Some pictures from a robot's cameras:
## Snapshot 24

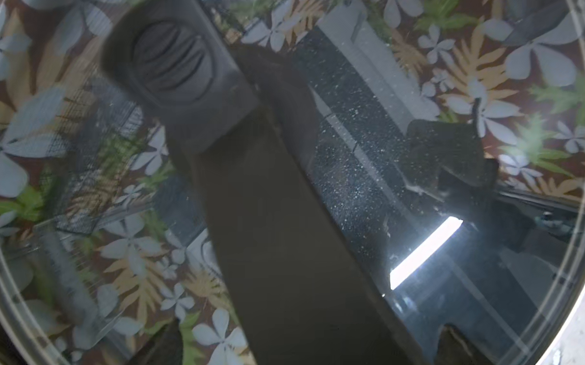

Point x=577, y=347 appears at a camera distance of 21.6 cm.
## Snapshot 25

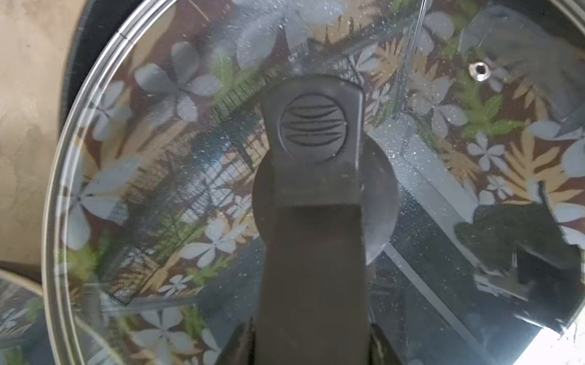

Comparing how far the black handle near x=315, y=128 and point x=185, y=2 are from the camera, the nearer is the black handle near x=315, y=128.
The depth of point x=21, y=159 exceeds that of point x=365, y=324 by 21.7 cm.
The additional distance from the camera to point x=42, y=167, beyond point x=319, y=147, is 19.0 cm.
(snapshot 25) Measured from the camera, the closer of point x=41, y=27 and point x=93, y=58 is point x=93, y=58.
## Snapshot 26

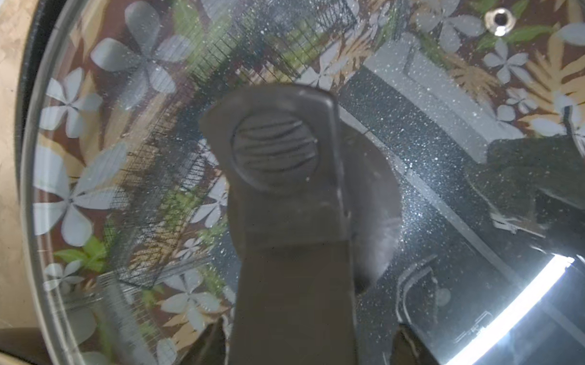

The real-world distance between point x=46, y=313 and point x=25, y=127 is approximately 8.2 cm.
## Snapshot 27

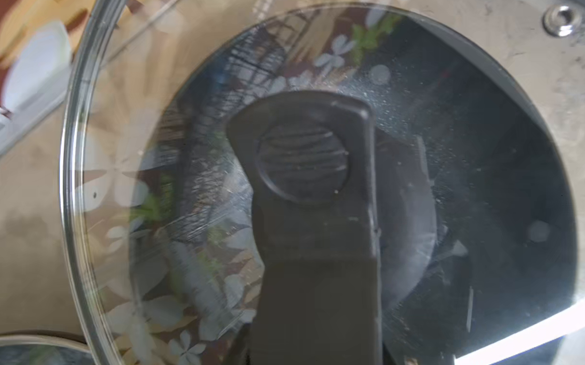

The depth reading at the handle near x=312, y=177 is 7.8 cm.
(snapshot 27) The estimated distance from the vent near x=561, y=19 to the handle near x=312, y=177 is 39.6 cm.
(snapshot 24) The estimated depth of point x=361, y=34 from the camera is 21.9 cm.
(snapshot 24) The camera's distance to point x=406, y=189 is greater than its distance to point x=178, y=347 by 12.1 cm.
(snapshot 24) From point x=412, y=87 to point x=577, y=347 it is 20.1 cm.
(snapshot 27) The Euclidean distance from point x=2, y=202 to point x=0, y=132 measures 8.3 cm.
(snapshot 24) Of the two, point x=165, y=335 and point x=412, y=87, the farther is point x=412, y=87.
